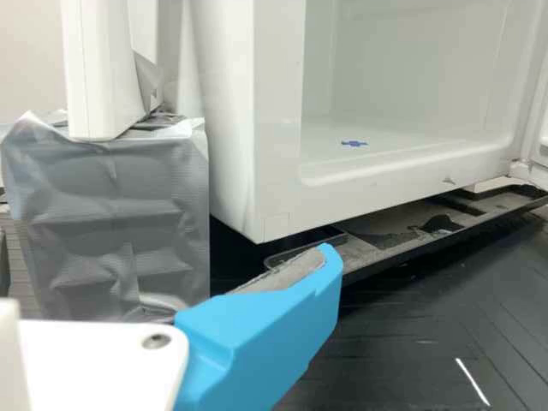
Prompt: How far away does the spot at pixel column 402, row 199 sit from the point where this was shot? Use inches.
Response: 11.8 in

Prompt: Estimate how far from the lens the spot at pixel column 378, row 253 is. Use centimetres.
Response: 26.6 cm

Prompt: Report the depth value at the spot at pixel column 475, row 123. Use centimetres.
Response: 38.5 cm

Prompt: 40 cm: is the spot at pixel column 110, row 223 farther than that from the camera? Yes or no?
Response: no

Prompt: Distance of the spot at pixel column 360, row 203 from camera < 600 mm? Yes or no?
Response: yes

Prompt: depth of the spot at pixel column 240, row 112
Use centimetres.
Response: 21.0 cm

